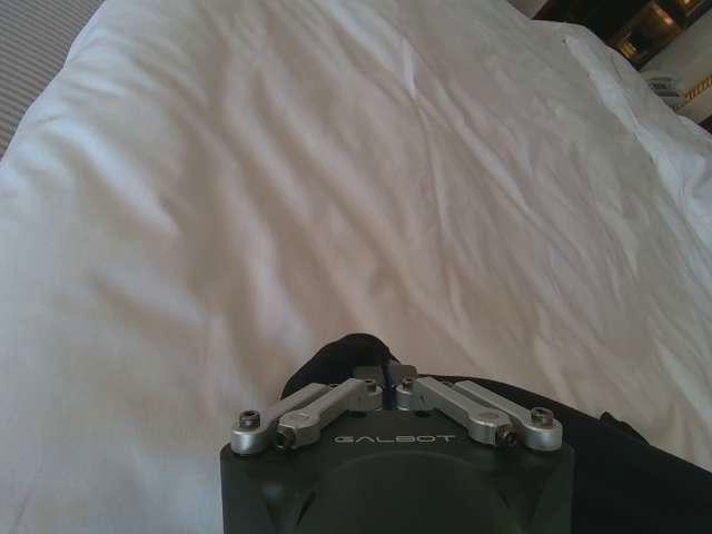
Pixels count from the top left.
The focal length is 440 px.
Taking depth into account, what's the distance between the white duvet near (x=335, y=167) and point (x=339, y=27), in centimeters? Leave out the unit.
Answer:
26.8
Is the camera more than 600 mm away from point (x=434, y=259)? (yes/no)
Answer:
no
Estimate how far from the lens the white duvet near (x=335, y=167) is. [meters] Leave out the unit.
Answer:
0.366
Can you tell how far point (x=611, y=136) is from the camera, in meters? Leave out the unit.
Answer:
0.954
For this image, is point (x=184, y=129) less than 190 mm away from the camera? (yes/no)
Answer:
no
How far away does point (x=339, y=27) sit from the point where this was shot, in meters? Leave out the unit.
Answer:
0.531
